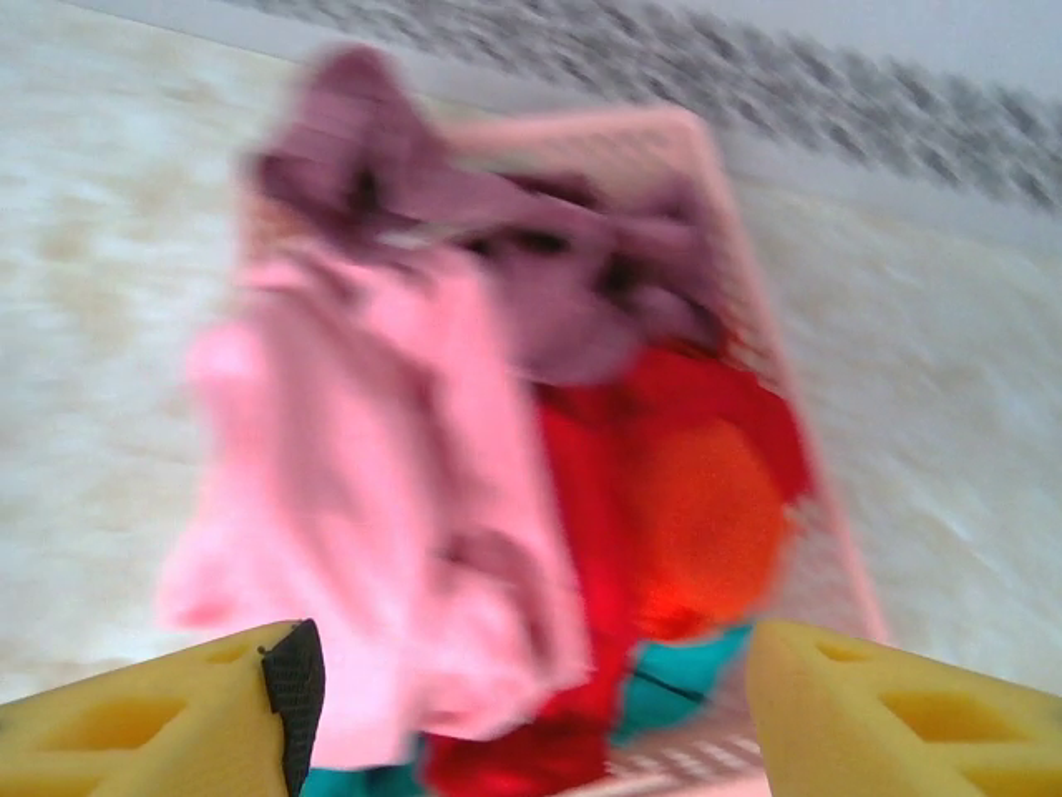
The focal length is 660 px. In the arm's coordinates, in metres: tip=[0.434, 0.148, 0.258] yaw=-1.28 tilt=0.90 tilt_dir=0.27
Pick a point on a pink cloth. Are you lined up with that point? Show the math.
Pink cloth: at (377, 505)
Spot straight below the gripper: (522, 689)
Gap right in the image ~ -0.044 m
Gap up in the image ~ 0.050 m
Image right, in the arm's axes = (cos(yaw), sin(yaw)) = (cos(-1.28), sin(-1.28)) = (0.287, -0.958)
Image up, in the arm's axes = (-sin(yaw), cos(yaw)) = (0.958, 0.287)
Move = gap right * image right + gap up * image up = -0.044 * (0.287, -0.958) + 0.050 * (0.958, 0.287) = (0.035, 0.057) m
Target = tip + move = (0.434, 0.148) + (0.035, 0.057) = (0.469, 0.205) m
Distance to move = sqrt(0.035**2 + 0.057**2) = 0.067 m
Lined up (within 0.02 m)? 0.067 >= 0.02, so no
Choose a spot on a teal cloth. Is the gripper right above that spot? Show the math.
Teal cloth: at (672, 679)
Spot straight below the gripper: (522, 689)
Gap right in the image ~ 0.071 m
Gap up in the image ~ 0.008 m
Image right, in the arm's axes = (cos(yaw), sin(yaw)) = (cos(-1.28), sin(-1.28)) = (0.287, -0.958)
Image up, in the arm's axes = (-sin(yaw), cos(yaw)) = (0.958, 0.287)
Move = gap right * image right + gap up * image up = 0.071 * (0.287, -0.958) + 0.008 * (0.958, 0.287) = (0.028, -0.066) m
Target = tip + move = (0.434, 0.148) + (0.028, -0.066) = (0.462, 0.082) m
Distance to move = sqrt(0.028**2 + (-0.066)**2) = 0.072 m
Lined up (within 0.02 m)? 0.072 >= 0.02, so no
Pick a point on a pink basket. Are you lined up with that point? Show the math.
Pink basket: at (628, 148)
Spot straight below the gripper: (522, 689)
Gap right in the image ~ 0.065 m
Gap up in the image ~ 0.300 m
Image right, in the arm's axes = (cos(yaw), sin(yaw)) = (cos(-1.28), sin(-1.28)) = (0.287, -0.958)
Image up, in the arm's axes = (-sin(yaw), cos(yaw)) = (0.958, 0.287)
Move = gap right * image right + gap up * image up = 0.065 * (0.287, -0.958) + 0.300 * (0.958, 0.287) = (0.306, 0.024) m
Target = tip + move = (0.434, 0.148) + (0.306, 0.024) = (0.740, 0.172) m
Distance to move = sqrt(0.306**2 + 0.024**2) = 0.307 m
Lined up (within 0.02 m)? 0.307 >= 0.02, so no
